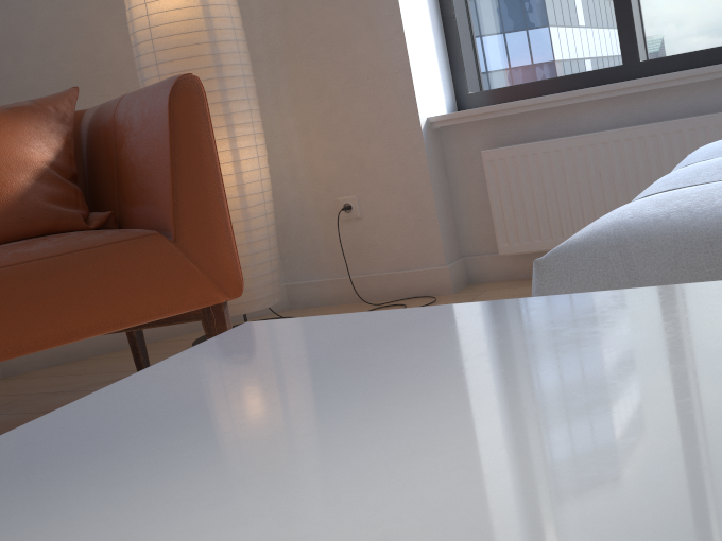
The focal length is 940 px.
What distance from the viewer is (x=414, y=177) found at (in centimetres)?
316

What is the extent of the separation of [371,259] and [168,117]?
50.4 inches

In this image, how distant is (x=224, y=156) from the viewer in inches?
113

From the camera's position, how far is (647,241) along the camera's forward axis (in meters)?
1.05

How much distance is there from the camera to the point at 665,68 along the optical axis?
3.02 meters

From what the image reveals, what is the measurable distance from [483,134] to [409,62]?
35cm

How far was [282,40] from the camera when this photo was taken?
10.8ft

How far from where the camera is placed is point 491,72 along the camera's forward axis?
3433 millimetres

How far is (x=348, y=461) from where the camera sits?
1.39 ft

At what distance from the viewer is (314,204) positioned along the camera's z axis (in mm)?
3365

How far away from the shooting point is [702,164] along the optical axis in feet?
5.04

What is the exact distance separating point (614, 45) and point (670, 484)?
309 cm

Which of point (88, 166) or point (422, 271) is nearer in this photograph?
point (88, 166)

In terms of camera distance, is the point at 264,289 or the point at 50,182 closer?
the point at 50,182

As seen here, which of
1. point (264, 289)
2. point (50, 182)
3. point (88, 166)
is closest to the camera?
point (50, 182)

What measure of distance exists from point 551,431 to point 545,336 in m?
0.17

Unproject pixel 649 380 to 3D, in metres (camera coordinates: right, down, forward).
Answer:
(0.14, 0.05, 0.45)

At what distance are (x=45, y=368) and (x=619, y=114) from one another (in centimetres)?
208

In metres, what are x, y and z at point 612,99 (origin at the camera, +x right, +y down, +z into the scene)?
(0.80, -0.55, 2.94)

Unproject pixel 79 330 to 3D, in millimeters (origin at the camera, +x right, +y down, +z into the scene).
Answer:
(-599, 126, 2071)

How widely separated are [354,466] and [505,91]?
3.01 m

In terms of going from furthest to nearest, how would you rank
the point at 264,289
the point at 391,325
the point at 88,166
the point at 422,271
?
the point at 422,271 > the point at 264,289 > the point at 88,166 > the point at 391,325

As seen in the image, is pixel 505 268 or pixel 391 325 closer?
pixel 391 325
